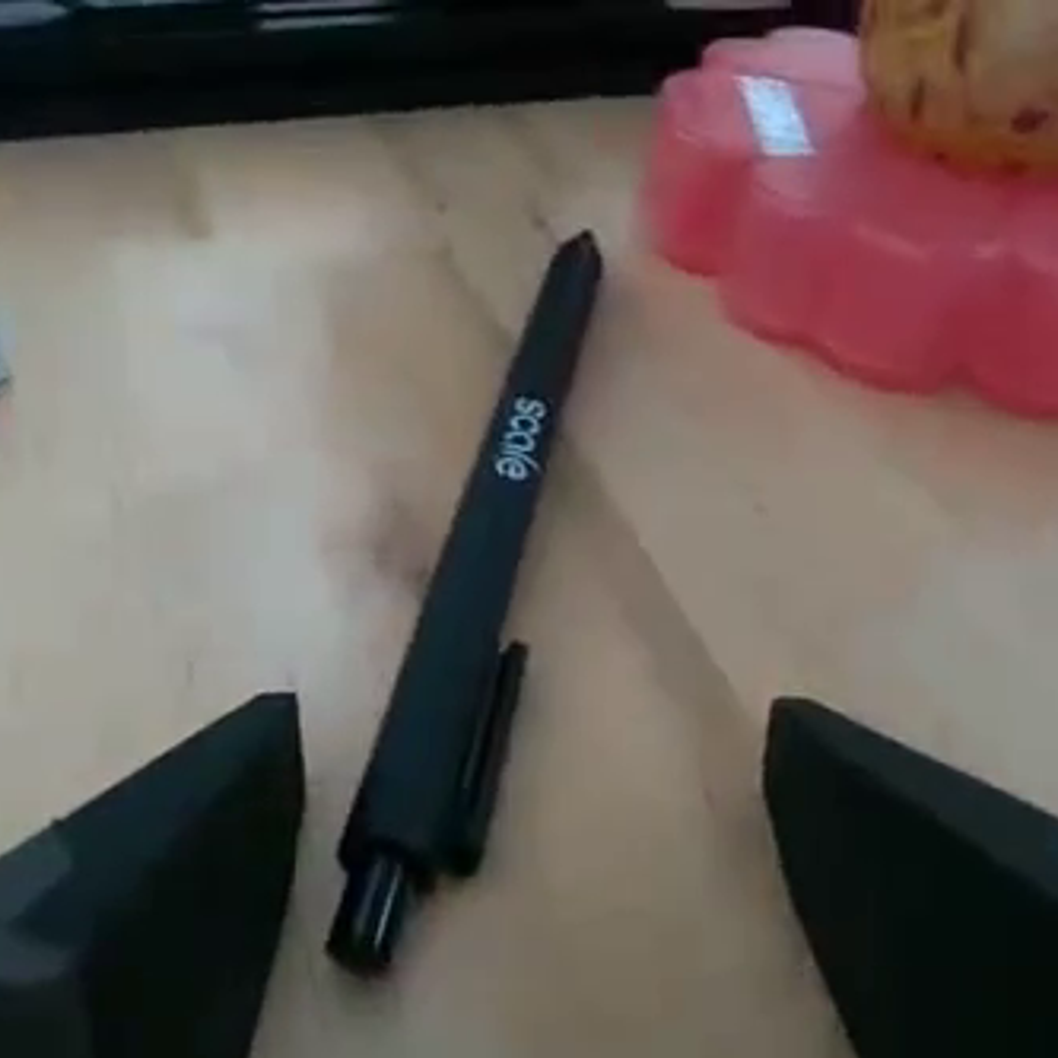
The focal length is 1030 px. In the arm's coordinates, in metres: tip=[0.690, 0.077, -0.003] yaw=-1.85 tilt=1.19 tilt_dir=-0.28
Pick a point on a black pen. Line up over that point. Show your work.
Black pen: at (497, 522)
Where the gripper would land: (541, 743)
Gap right in the image ~ -0.004 m
Gap up in the image ~ 0.029 m
Image right, in the arm's axes = (cos(yaw), sin(yaw)) = (cos(-1.85), sin(-1.85)) = (-0.276, -0.961)
Image up, in the arm's axes = (-sin(yaw), cos(yaw)) = (0.961, -0.276)
Move = gap right * image right + gap up * image up = -0.004 * (-0.276, -0.961) + 0.029 * (0.961, -0.276) = (0.029, -0.004) m
Target = tip + move = (0.690, 0.077) + (0.029, -0.004) = (0.719, 0.073) m
Distance to move = sqrt(0.029**2 + (-0.004)**2) = 0.029 m
Already lined up (within 0.02 m)? 0.029 >= 0.02, so no
